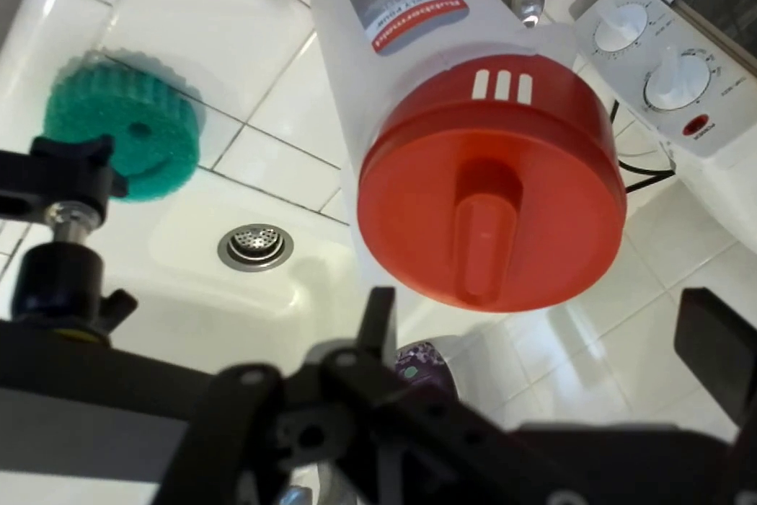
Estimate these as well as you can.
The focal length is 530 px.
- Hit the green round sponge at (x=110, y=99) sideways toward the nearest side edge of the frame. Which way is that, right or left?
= left
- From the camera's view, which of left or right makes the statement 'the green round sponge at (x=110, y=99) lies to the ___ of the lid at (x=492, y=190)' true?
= left
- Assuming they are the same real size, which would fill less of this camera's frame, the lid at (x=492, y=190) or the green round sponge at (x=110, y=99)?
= the green round sponge
